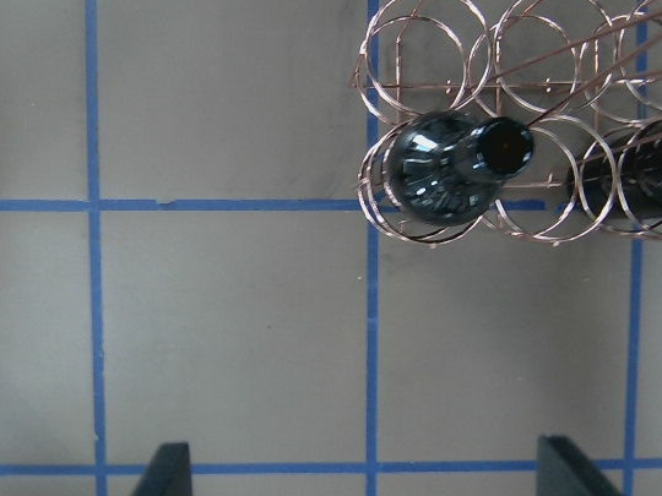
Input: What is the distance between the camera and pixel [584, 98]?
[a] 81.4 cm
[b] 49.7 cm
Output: b
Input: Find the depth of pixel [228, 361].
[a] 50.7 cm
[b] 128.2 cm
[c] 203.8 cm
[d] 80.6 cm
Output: a
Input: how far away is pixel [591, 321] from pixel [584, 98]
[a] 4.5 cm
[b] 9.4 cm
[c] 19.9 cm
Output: c
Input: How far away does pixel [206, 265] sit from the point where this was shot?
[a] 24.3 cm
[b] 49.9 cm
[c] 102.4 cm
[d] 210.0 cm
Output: b
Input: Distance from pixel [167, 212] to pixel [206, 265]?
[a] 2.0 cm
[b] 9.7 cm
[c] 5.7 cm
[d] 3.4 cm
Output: c
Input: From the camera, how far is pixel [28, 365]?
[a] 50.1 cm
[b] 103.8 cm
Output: a
